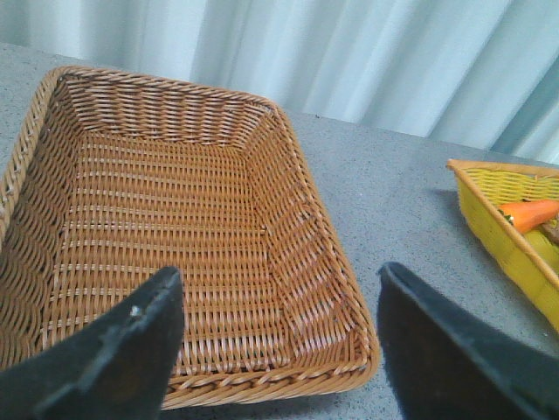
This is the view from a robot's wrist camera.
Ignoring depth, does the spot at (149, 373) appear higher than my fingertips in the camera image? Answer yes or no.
no
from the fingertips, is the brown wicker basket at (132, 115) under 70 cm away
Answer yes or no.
yes
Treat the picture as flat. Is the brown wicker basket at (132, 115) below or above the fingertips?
above
